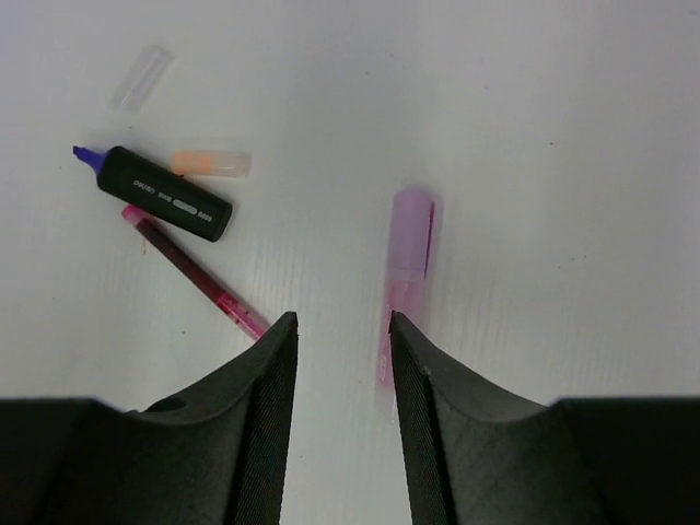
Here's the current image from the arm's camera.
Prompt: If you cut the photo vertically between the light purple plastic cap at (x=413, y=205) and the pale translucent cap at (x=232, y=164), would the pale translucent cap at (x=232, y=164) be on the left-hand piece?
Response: yes

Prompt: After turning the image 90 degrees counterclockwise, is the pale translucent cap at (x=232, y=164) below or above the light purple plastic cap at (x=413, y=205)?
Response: below

